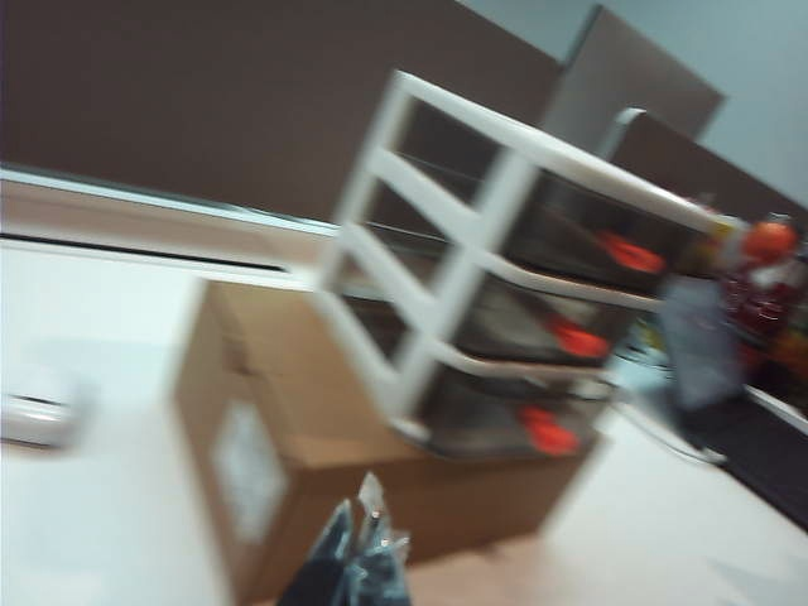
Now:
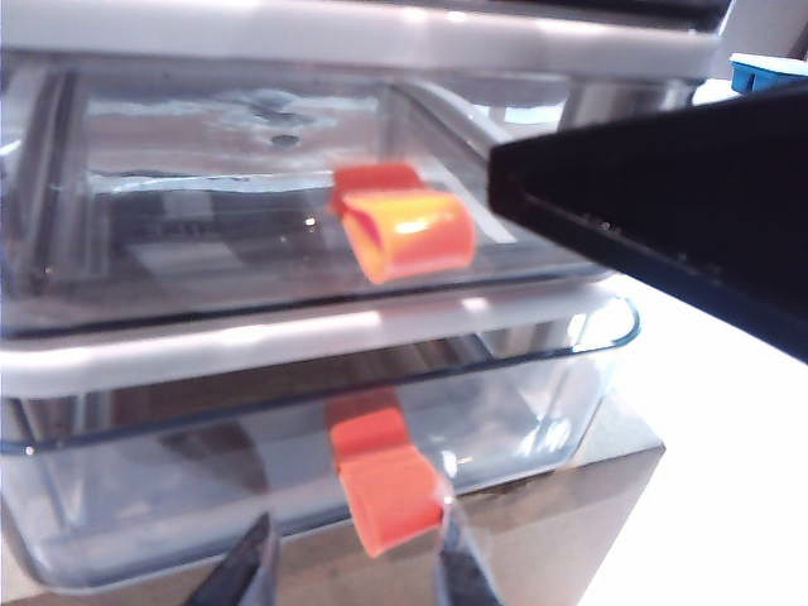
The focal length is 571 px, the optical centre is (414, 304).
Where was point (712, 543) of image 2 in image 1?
[615, 515]
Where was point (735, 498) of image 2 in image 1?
[621, 496]
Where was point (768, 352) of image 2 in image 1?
[624, 425]
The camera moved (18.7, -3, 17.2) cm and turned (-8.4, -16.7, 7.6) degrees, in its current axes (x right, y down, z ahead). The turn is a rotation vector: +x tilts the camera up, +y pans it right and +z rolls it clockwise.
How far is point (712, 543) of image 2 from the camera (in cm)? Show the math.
Same point in image 1: (615, 515)
Lens distortion: small
Without the rotation = (615, 515) rotated by (8.4, 16.7, -7.6) degrees = (841, 408)
Shift in y = 408 − 543 = -135 px
Pixels from centre = 408 − 304 = 104 px
Depth = (focal length × move down − pixels from centre × move ahead) / shift = (571 × (-3) − 104 × 17.2) / (-135) = (-1713 − 1788.8) / (-135) = -3501.8 / (-135) = 25.9 cm
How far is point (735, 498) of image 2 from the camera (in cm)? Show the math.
Same point in image 1: (621, 496)
Lens distortion: small
Without the rotation = (621, 496) rotated by (8.4, 16.7, -7.6) degrees = (848, 387)
Shift in x = 848 − 735 = 113 px
Pixels from centre = 848 − 414 = 434 px
Depth = (focal length × move right − pixels from centre × move ahead) / shift = (571 × 18.7 − 434 × 17.2) / 113 = (10677.7 − 7464.8) / 113 = 3212.9 / 113 = 28.4 cm
